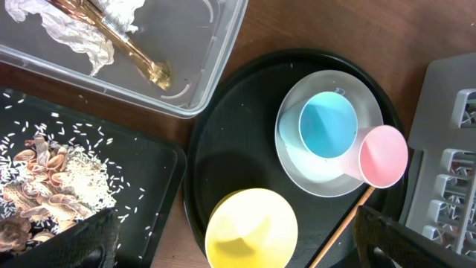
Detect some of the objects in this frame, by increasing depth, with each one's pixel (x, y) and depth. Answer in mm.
1. crumpled white tissue: [81, 37]; 272 mm
2. shiny brown wrapper: [159, 74]; 276 mm
3. pink cup: [378, 157]; 305 mm
4. black rectangular tray: [152, 169]; 310 mm
5. blue cup: [325, 124]; 312 mm
6. clear plastic container: [197, 38]; 320 mm
7. round black tray: [232, 147]; 339 mm
8. yellow cup: [253, 228]; 343 mm
9. gray plastic basket: [440, 203]; 352 mm
10. gray plate: [319, 176]; 372 mm
11. wooden stick: [350, 216]; 390 mm

